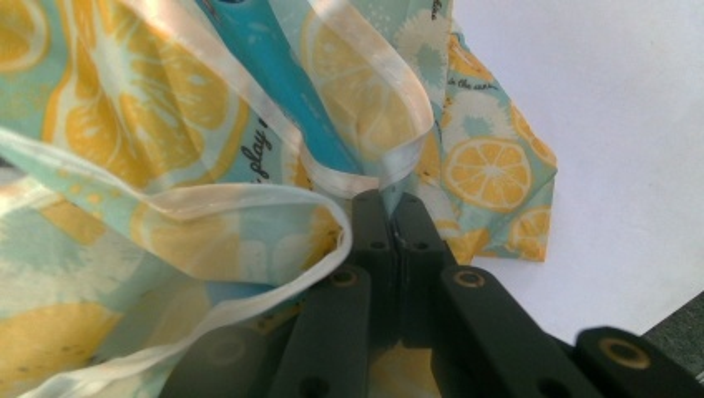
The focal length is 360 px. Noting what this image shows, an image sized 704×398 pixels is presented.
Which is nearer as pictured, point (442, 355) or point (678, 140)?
point (442, 355)

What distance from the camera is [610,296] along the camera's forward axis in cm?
27.6

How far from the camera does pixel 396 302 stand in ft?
0.269

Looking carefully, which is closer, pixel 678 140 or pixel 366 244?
pixel 366 244

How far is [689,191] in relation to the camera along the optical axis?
264 mm

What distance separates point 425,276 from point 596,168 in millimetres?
265

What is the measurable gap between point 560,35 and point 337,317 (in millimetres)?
312

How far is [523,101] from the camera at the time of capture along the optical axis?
11.27 inches

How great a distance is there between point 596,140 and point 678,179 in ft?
0.205

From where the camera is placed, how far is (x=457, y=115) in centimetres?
20.9

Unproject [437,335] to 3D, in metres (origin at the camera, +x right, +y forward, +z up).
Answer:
(0.017, 0.071, -0.027)

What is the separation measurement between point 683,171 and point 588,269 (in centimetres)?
9.8

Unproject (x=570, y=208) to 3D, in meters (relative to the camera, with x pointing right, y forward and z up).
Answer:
(0.171, 0.281, -0.007)

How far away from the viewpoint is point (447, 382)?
66mm

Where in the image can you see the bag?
[490, 169]

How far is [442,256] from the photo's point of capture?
0.079 metres

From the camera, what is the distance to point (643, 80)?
0.269 meters

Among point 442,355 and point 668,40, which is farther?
point 668,40
